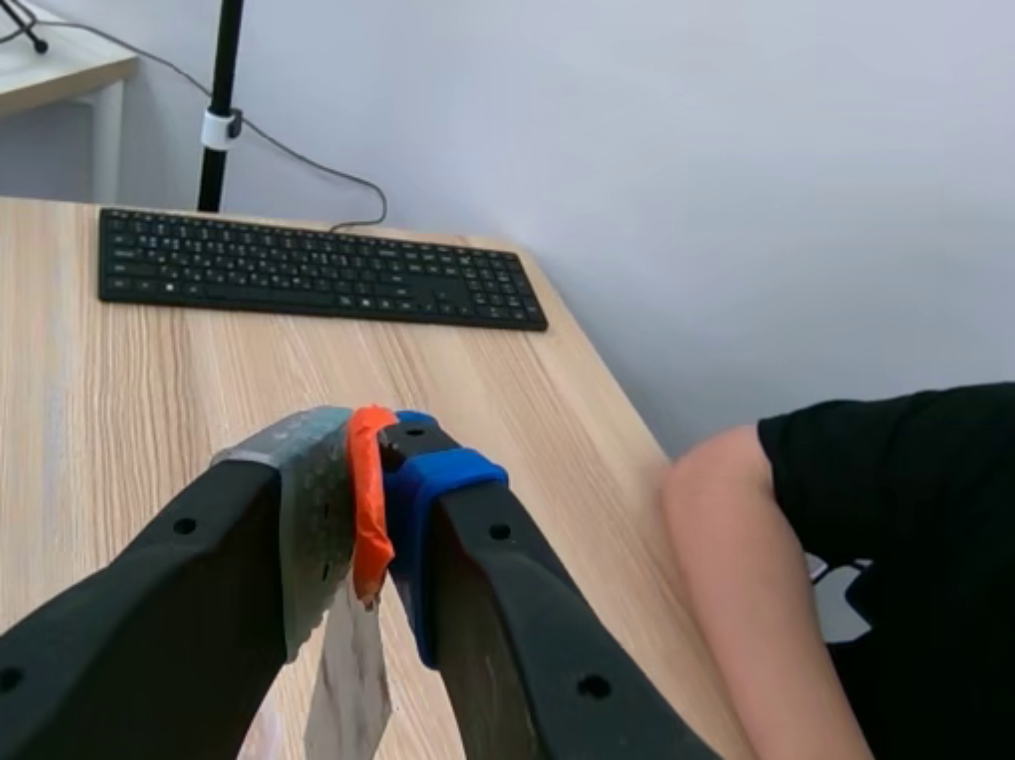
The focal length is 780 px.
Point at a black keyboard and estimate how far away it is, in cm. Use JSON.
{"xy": [160, 260], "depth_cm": 66.3}
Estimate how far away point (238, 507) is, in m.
0.093
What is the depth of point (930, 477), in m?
0.510
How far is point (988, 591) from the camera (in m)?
0.488
